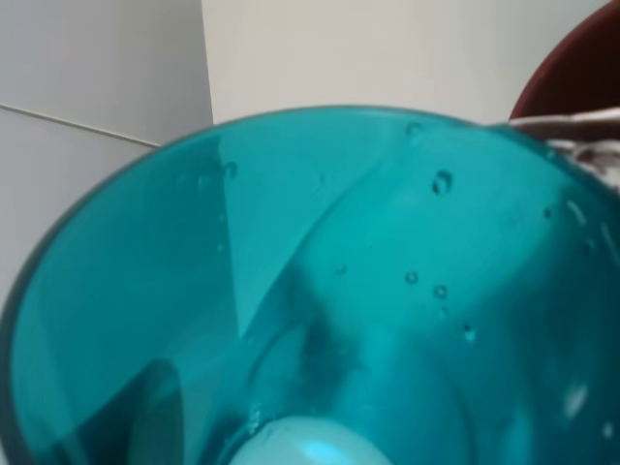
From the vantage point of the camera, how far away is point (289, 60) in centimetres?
43.0

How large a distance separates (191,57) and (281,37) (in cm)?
24.7

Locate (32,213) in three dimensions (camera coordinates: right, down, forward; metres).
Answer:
(-0.225, -0.013, 0.484)

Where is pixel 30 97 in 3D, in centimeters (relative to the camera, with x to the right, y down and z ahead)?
(-24.3, -11.5, 52.1)

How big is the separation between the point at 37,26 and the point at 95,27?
0.187ft

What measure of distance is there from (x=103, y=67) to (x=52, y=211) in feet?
0.540

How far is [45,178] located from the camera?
50.2cm

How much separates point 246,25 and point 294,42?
6.3cm

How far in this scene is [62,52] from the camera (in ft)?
1.814

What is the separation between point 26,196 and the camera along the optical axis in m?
0.487

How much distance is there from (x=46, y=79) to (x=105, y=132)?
0.066 meters

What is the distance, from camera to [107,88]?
57.1cm

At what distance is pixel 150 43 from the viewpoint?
62.4 cm

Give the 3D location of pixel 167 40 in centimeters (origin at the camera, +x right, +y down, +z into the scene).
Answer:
(-15.3, -20.4, 63.9)

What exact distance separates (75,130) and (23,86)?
54mm

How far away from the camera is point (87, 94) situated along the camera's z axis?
1.825 ft

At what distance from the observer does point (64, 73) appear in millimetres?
548

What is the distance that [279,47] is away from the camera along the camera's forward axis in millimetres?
440
